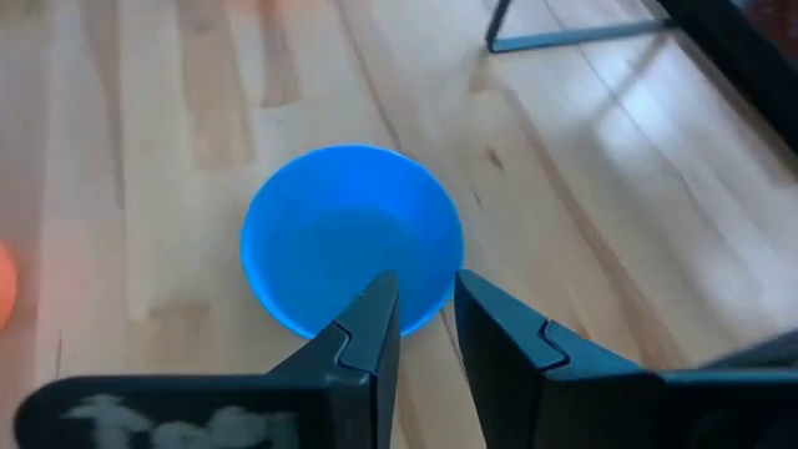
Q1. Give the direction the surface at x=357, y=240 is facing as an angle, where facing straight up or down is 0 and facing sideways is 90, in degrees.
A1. approximately 2°

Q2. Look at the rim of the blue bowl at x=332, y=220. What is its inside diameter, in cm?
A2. approximately 11.1cm

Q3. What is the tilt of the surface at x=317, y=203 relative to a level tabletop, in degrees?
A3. approximately 65°

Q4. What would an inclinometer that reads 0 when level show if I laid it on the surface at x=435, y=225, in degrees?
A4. approximately 71°

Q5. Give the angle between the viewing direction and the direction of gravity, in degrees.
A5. approximately 28°

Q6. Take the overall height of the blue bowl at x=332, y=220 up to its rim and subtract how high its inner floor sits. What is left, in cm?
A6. approximately 4.4cm

